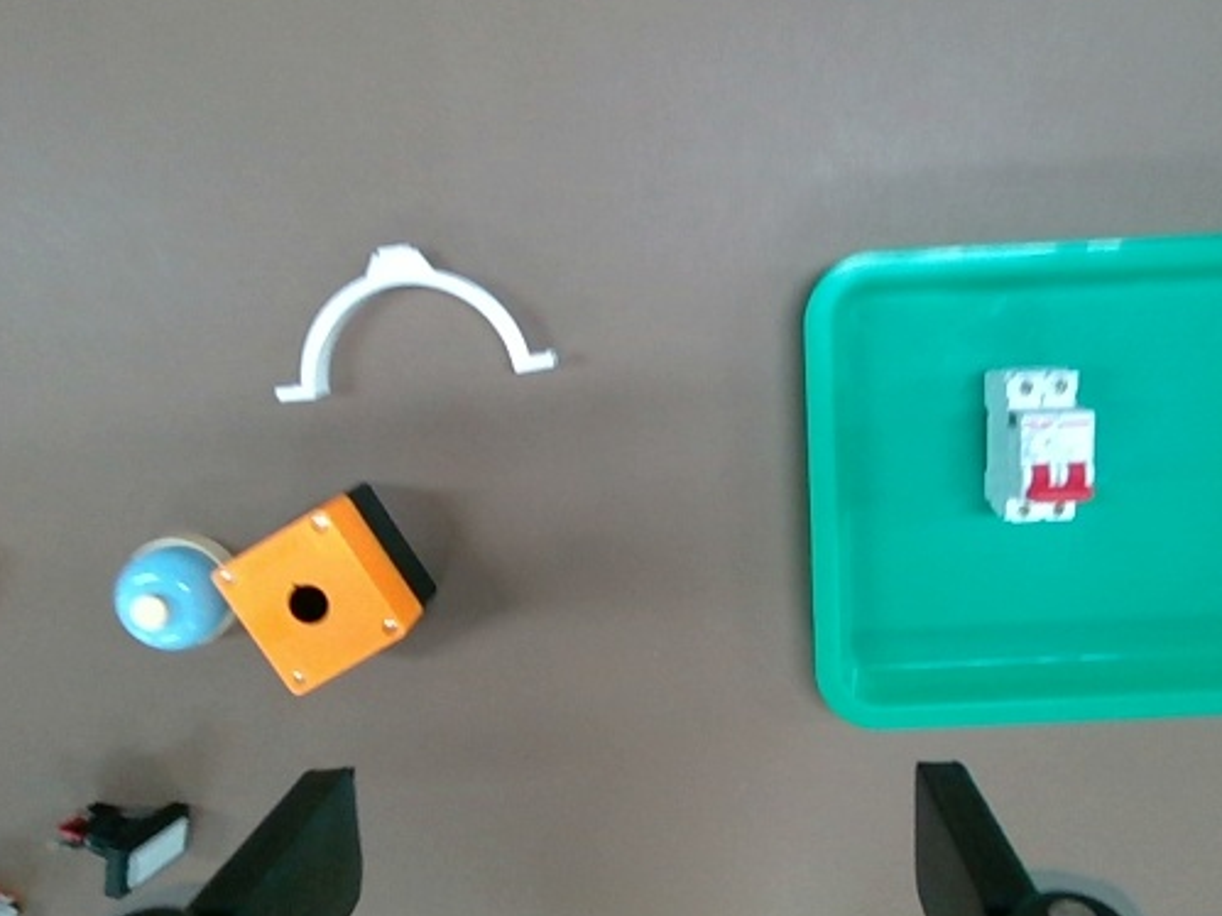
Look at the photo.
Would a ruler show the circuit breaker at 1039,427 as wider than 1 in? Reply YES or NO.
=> YES
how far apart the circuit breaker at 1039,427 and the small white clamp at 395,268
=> ~13.3 in
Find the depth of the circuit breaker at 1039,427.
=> ~18.1 in
